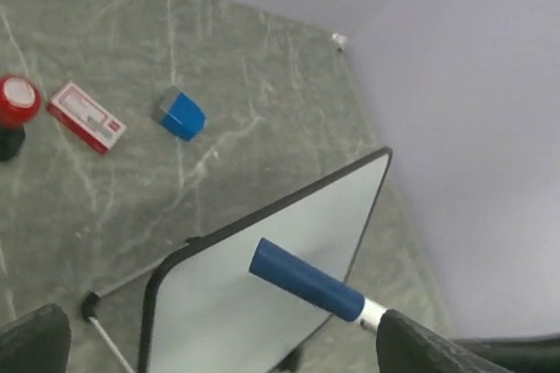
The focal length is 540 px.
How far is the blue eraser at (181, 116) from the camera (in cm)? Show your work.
Real span: about 5.1 cm
Edges: (162, 101), (200, 130)
Span in pixels = sqrt((200 - 162)^2 + (130 - 101)^2) = 48 px
Distance from the camera = focal length * real span / span in pixels = 540 * 5.1 / 48 = 57.4 cm
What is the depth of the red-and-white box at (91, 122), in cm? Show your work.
Real span: about 6.9 cm
Edges: (56, 93), (115, 142)
Span in pixels = sqrt((115 - 56)^2 + (142 - 93)^2) = 77 px
Distance from the camera = focal length * real span / span in pixels = 540 * 6.9 / 77 = 48.4 cm
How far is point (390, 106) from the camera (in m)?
0.89
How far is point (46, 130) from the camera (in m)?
0.49
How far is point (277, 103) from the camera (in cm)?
72.8
